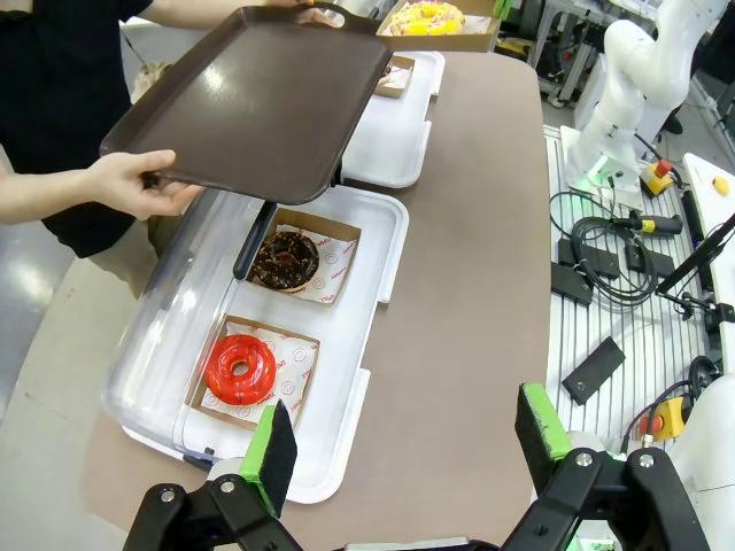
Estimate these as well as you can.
Along the camera's viewing axis, the chocolate donut near column 286, row 257 is 576 mm out.
Between pixel column 68, row 330 and pixel column 535, row 330, the one that comes first in depth is pixel column 535, row 330.
The camera sees the red donut near column 239, row 369 at a depth of 507 mm.
Straight-line distance, the red donut near column 239, row 369 to pixel column 175, row 327: 118 mm.
In this image, the depth of pixel column 600, row 511 is roughly 87 mm.
In the depth comparison of pixel column 31, row 395 and pixel column 175, row 327, the closer one is pixel column 175, row 327.
Relative to the camera, pixel column 292, row 502 sits at a depth of 452 mm.
The camera is separated from pixel column 453, row 189 by 694 mm.
